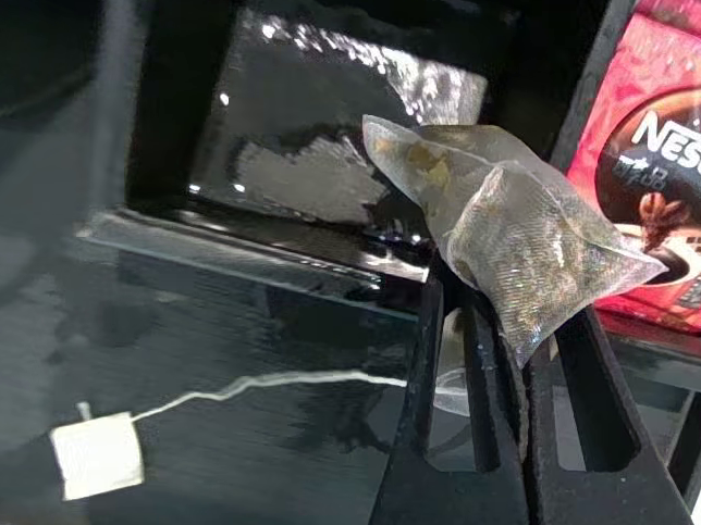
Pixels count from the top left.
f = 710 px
Operator: How much distance separates the camera from the surface at (119, 288)? (in millimeters) Number only.
Robot: 195
Operator: How much distance separates the camera from the surface at (58, 99)? (in millimeters) Number only.
Robot: 189
Operator: How much distance separates the camera from the surface at (642, 208)? (in millimeters) Number only.
Robot: 154
Operator: How much distance separates the camera from the surface at (221, 251)? (in millimeters) Number only.
Robot: 134
Operator: How much distance separates the camera from the surface at (351, 62)? (in millimeters) Number only.
Robot: 179
Operator: How much distance separates the camera from the surface at (265, 84)? (in millimeters) Number only.
Robot: 180
Operator: How much distance separates the camera from the surface at (177, 111)? (in millimeters) Number only.
Robot: 153
